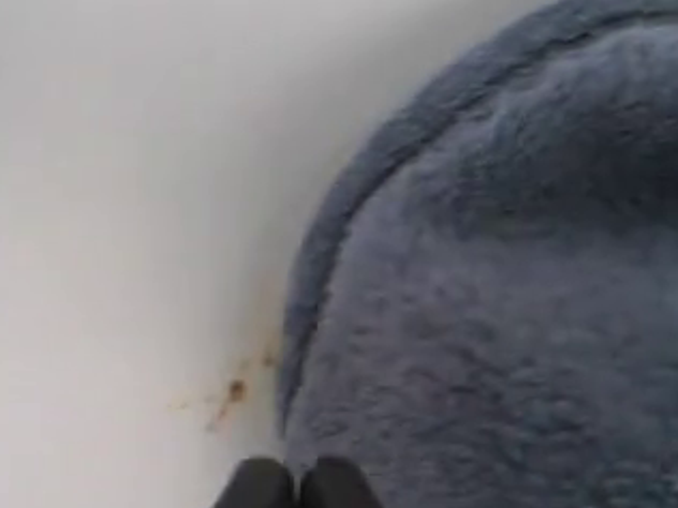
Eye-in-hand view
**In terms of distance from the camera, does the towel at pixel [670, 363] exceed the spot at pixel [43, 425]?**
no

**What's the camera depth reading for the spot at pixel [625, 129] in inches? Leave out the unit.**
6.8

**What's the camera's distance to the spot at pixel [500, 401] in inches? Leave out the unit.**
5.7

**Estimate how far from the lens the spot at pixel [408, 28] is. Give it in inches. Leave out the unit.**
8.1

**What's the z-distance of the spot at pixel [586, 384] from the camera in inches? Leave out the unit.**
5.5

